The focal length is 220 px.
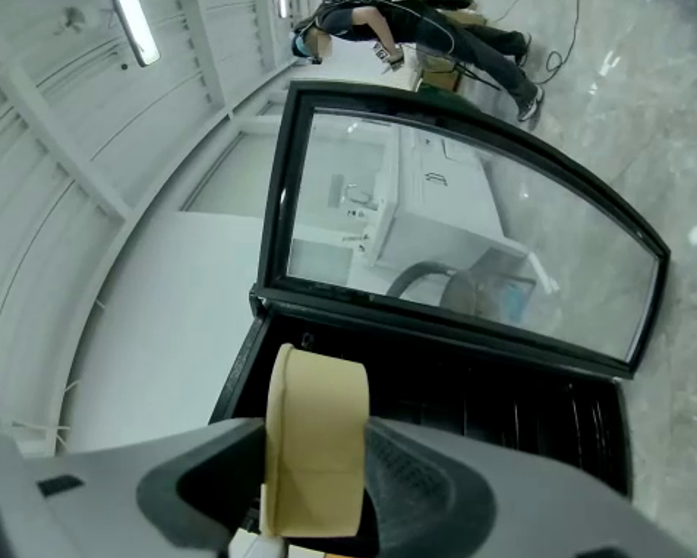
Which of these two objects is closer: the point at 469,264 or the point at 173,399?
the point at 469,264

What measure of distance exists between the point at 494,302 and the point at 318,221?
34.1cm

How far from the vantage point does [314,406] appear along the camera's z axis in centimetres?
9.9

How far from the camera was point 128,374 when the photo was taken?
2.865ft

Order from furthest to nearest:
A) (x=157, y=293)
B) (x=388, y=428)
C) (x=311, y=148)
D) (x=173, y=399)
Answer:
(x=157, y=293), (x=173, y=399), (x=311, y=148), (x=388, y=428)

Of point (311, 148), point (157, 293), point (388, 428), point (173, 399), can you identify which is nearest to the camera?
point (388, 428)

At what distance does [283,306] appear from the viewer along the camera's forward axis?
396 millimetres

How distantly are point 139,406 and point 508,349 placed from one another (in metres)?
1.673

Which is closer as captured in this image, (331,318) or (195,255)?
(331,318)

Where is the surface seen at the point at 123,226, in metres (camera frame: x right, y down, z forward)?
(-1.722, -0.495, 1.215)

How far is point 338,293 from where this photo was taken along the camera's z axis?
0.363 meters

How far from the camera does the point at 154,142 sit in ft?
4.918

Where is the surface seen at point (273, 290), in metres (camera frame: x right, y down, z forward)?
(-0.123, 0.018, 0.349)

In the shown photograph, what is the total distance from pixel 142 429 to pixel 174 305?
2.631ft

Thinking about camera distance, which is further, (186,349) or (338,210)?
(186,349)

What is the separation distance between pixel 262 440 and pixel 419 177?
0.398 metres

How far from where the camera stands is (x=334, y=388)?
0.106 m

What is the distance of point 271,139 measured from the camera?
2.473 metres

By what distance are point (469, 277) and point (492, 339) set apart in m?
0.120

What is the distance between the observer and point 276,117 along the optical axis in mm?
2439

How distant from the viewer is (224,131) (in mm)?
2206

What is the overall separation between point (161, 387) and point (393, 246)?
1.396 metres

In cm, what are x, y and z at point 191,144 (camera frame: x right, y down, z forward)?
(-156.1, -148.6, 182.7)
